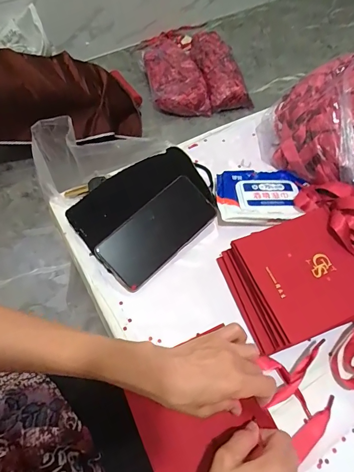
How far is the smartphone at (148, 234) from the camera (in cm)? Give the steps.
Edges: (111, 273), (201, 191)
Actual size parallel to the image plane ≈ 16.7 cm
Size in pixels = √((201 − 111)² + (273 − 191)²) = 122 px
Focal length ≈ 350 px
Distance from the camera = focal length × actual size / size in pixels = 350 × 16.7 / 122 = 47.9 cm
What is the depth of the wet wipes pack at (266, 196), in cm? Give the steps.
Edges: (215, 182), (306, 183)
Actual size parallel to the image plane ≈ 13.8 cm
Size in pixels = √((306 − 215)² + (183 − 182)²) = 91 px
Distance from the camera = focal length × actual size / size in pixels = 350 × 13.8 / 91 = 53.1 cm
